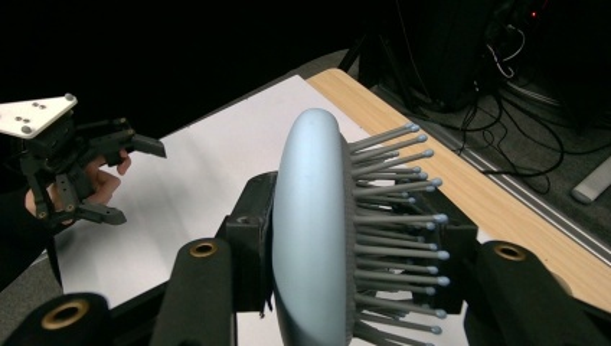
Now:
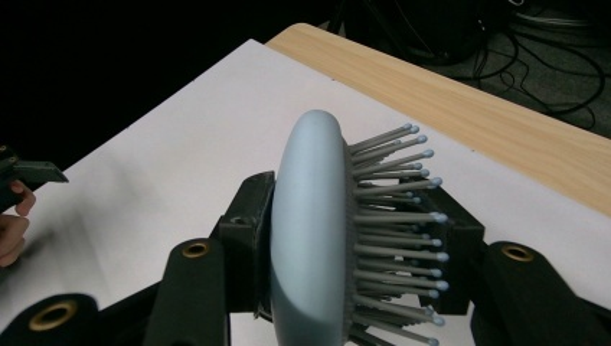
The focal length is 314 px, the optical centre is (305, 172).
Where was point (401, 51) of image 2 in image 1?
[404, 91]
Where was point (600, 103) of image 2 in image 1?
[556, 174]
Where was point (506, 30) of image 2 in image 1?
[495, 94]
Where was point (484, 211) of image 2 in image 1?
hidden
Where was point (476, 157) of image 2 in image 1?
hidden
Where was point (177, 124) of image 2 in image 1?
[232, 134]
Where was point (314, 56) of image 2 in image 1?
[346, 102]
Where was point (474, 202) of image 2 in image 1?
hidden
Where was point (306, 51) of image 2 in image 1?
[339, 95]
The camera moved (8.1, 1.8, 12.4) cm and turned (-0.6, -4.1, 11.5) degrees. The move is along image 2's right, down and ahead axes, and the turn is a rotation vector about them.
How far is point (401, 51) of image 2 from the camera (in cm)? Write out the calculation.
Same point in image 1: (404, 91)
Lens distortion: small
With the camera's turn undone = (404, 91) rotated by (0.6, 4.1, -11.5) degrees = (410, 65)
Disparity in y = 65 - 51 = 14 px
Pixels from centre = 65 - 172 = -107 px
Depth = (focal length × move down - pixels from centre × move ahead) / disparity = (314 × 1.8 - (-107) × 12.4) / 14 = (565.2 - (-1326.8)) / 14 = 1892 / 14 = 135.1 cm
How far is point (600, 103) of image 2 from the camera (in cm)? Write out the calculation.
Same point in image 1: (556, 174)
Lens distortion: small
With the camera's turn undone = (556, 174) rotated by (0.6, 4.1, -11.5) degrees = (590, 115)
Disparity in y = 115 - 103 = 12 px
Pixels from centre = 115 - 172 = -57 px
Depth = (focal length × move down - pixels from centre × move ahead) / disparity = (314 × 1.8 - (-57) × 12.4) / 12 = (565.2 - (-706.8)) / 12 = 1272 / 12 = 106.0 cm
